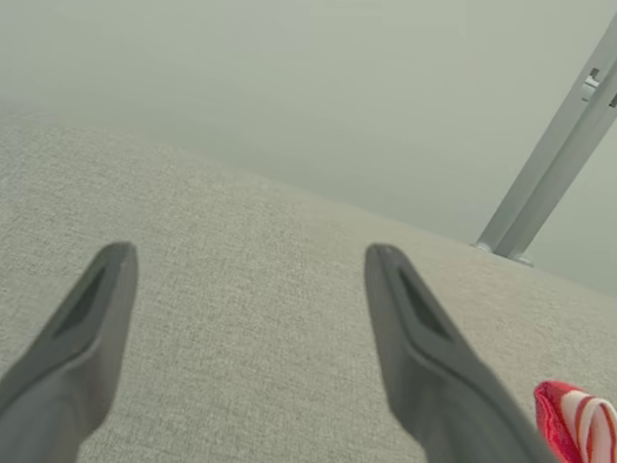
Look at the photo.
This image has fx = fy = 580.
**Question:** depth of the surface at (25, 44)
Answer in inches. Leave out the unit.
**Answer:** 27.8

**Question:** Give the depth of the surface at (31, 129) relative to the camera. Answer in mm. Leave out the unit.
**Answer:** 411

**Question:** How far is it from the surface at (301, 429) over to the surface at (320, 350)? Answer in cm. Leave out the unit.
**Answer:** 5.4

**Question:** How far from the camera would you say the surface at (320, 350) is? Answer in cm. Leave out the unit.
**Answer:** 30.3

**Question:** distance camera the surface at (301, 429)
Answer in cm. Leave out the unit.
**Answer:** 25.7

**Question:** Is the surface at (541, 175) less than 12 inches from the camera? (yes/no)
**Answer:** No

